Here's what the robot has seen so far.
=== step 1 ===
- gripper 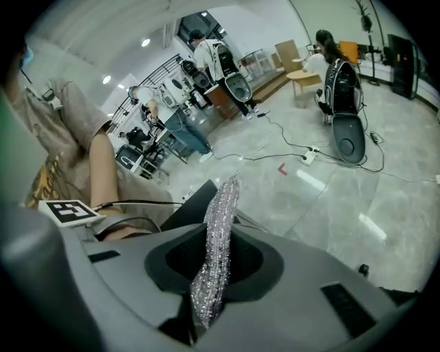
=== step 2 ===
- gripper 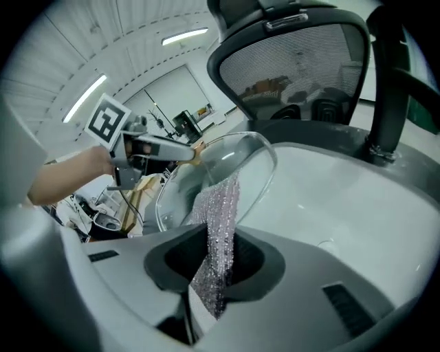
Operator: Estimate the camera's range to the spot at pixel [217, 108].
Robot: approximately 12.1 feet
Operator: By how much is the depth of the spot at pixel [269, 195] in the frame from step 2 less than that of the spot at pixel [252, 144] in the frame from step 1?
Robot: 4.0 feet
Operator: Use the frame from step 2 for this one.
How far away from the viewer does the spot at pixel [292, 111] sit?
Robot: approximately 1.0 feet
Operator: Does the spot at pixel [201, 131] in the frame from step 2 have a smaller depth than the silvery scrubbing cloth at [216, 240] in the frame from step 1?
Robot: nope
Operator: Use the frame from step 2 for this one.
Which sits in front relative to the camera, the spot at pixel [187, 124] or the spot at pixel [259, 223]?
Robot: the spot at pixel [259, 223]
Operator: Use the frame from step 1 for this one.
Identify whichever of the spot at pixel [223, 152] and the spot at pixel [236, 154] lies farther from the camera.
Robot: the spot at pixel [223, 152]
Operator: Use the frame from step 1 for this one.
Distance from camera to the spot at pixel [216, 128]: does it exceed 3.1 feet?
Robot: yep
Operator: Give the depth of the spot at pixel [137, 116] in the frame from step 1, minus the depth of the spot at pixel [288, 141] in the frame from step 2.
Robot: 7.0 feet
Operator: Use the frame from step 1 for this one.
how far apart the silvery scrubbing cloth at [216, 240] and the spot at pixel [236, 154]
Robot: approximately 4.6 feet
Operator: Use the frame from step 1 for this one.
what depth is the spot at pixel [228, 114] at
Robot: approximately 7.0 feet
